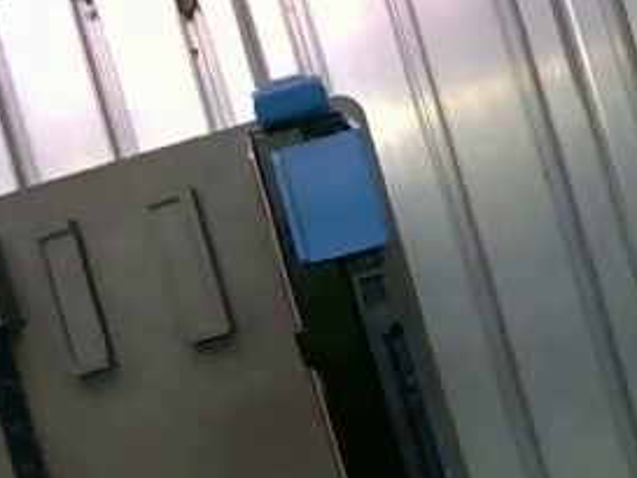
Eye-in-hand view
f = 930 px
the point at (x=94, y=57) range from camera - 37.1 cm
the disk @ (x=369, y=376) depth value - 20.7 cm
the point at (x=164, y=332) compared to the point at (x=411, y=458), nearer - The point at (x=411, y=458)
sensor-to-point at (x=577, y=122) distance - 36.6 cm
